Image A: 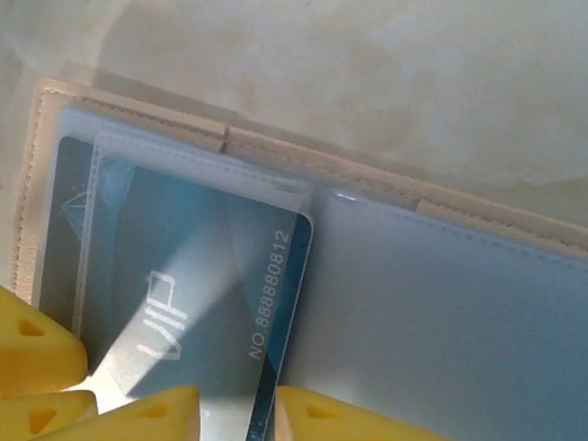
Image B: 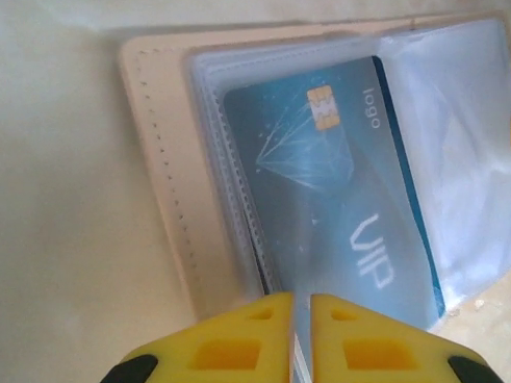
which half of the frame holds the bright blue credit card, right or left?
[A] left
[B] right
B
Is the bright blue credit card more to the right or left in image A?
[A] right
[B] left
B
